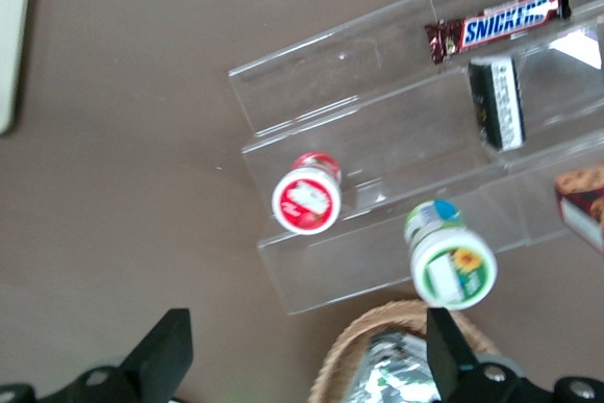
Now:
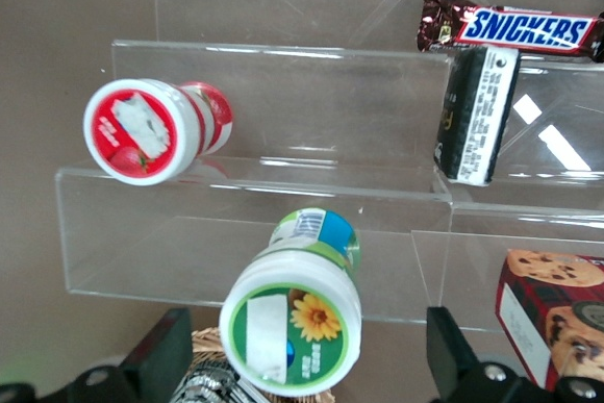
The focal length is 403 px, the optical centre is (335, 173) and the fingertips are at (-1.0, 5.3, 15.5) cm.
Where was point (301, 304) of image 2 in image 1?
[455, 256]
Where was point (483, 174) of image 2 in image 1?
[519, 137]
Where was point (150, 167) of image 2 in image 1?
[322, 219]
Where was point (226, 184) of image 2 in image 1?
[362, 211]
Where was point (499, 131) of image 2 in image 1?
[518, 108]
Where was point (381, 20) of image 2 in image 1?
[401, 54]
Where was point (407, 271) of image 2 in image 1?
[496, 216]
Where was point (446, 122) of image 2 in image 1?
[481, 116]
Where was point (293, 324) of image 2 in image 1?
[455, 268]
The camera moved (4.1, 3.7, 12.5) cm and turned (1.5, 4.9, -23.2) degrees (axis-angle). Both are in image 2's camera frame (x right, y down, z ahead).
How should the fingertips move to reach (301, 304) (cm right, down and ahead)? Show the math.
In image 1: (455, 256)
Lens distortion: small
Corrected for the turn = (455, 256) rotated by (-1.5, -4.9, 23.2) degrees = (376, 299)
Disparity in x = 376 - 301 = 75 px
Pixels from centre = 376 - 335 = 41 px
Depth = (focal length · move right - pixels from centre · move ahead) / disparity = (403 · 4.1 - 41 · 12.5) / 75 = (1652.3 - 512.5) / 75 = 1139.8 / 75 = 15.2 cm
Right of the camera = (x - centre x) · depth / focal length = (301 - 335) · 15.2 / 403 = -1.3 cm
Down from the camera = (y - centre y) · depth / focal length = (304 - 173) · 15.2 / 403 = 4.9 cm
From the fingertips = (right, down, depth) - fingertips = (-1.3, 4.9, 15.2) - (-1.0, 5.3, 15.5) = (-0.3, -0.4, -0.3) cm
Would closing now pinch that exact spot? yes
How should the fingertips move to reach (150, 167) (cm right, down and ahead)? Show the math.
In image 1: (322, 219)
Lens distortion: small
Corrected for the turn = (322, 219) rotated by (-1.5, -4.9, 23.2) degrees = (269, 214)
Disparity in x = 269 - 150 = 119 px
Pixels from centre = 269 - 335 = -66 px
Depth = (focal length · move right - pixels from centre · move ahead) / disparity = (403 · 4.1 - (-66) · 12.5) / 119 = (1652.3 - (-825)) / 119 = 2477.3 / 119 = 20.8 cm
Right of the camera ≈ -9.7 cm
Down from the camera ≈ -0.3 cm
From the fingertips = (right, down, depth) - fingertips = (-9.7, -0.3, 20.8) - (-1.0, 5.3, 15.5) = (-8.7, -5.6, 5.3) cm
Would closing now pinch that exact spot? no
